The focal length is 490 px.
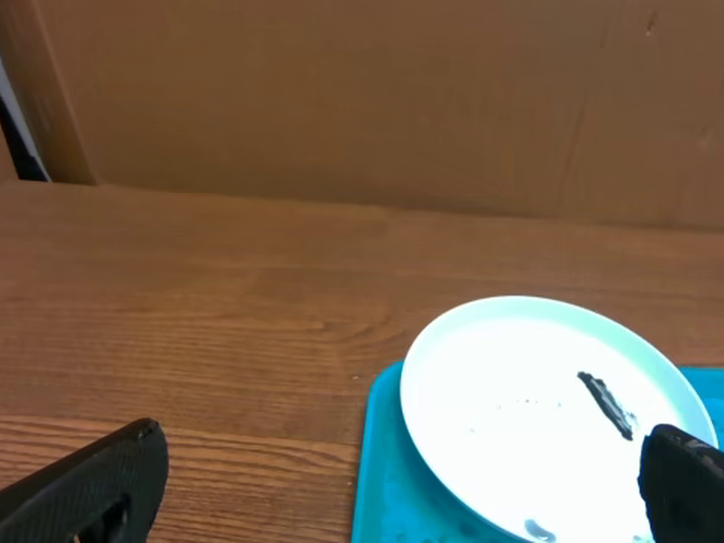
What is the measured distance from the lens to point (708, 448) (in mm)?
75

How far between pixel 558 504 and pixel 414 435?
0.09 m

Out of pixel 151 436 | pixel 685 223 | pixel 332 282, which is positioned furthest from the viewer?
pixel 685 223

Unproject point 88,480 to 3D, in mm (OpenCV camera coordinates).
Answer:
(-40, 31, 76)

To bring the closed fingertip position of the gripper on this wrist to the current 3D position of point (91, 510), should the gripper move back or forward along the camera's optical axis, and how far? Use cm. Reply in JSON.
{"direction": "back", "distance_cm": 1.8}

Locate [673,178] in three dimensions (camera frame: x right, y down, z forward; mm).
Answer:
(369, -110, 547)

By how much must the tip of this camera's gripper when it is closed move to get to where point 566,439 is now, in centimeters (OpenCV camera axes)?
(11.4, 6.6, 18.7)

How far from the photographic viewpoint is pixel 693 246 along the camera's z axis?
1.756 feet

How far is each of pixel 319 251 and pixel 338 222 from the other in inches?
2.79

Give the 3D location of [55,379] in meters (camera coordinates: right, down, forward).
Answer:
(-0.208, 0.073, 0.350)

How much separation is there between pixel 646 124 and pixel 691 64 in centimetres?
7.1

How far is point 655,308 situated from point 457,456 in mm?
273

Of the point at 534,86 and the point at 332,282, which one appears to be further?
the point at 534,86

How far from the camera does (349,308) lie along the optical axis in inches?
16.72

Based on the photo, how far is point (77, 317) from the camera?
0.41 meters

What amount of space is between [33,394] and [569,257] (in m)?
0.48

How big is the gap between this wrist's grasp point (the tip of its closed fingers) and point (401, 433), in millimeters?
215

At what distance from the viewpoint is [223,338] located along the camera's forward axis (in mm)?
389

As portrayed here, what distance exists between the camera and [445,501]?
0.854 feet

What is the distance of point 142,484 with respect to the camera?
0.09 meters

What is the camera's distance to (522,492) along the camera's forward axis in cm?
25.7

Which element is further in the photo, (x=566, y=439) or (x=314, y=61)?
(x=314, y=61)

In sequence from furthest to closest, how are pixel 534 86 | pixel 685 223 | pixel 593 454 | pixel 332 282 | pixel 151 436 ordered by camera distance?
pixel 685 223
pixel 534 86
pixel 332 282
pixel 593 454
pixel 151 436

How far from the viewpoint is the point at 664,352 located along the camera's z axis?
37.3cm

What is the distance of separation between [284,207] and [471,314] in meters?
0.33

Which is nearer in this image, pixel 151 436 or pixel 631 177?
pixel 151 436

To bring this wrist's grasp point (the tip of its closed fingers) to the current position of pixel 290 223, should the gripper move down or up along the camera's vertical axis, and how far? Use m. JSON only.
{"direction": "up", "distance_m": 0.088}
